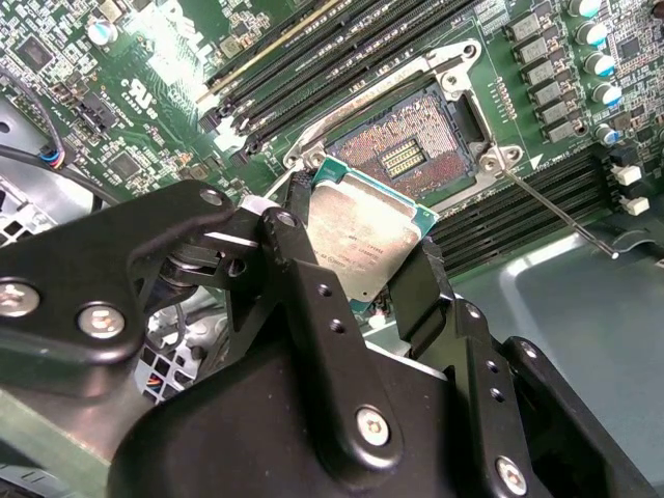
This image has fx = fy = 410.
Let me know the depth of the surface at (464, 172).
The distance between the lens and the surface at (464, 172) is 0.207 metres.
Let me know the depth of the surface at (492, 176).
The distance between the lens and the surface at (492, 176) is 0.209 metres.
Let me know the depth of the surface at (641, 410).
The distance between the lens and the surface at (641, 410) is 0.155 metres.
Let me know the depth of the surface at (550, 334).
The distance between the lens and the surface at (550, 334) is 0.197 metres.
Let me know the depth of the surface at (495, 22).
The distance between the lens and the surface at (495, 22) is 0.169 metres.
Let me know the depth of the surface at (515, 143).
The distance between the lens and the surface at (515, 143) is 0.199 metres.
